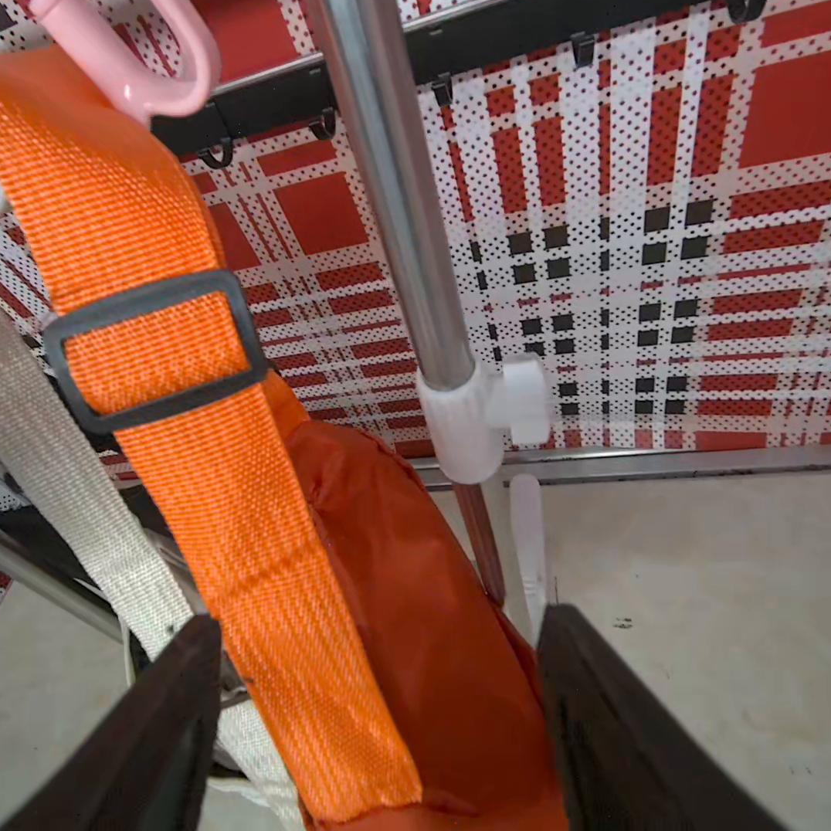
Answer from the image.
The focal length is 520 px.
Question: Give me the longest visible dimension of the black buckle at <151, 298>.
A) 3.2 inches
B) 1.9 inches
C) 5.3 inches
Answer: B)

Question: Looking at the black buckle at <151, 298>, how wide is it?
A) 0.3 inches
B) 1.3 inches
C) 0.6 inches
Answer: B)

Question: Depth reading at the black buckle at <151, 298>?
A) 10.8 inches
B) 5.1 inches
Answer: B)

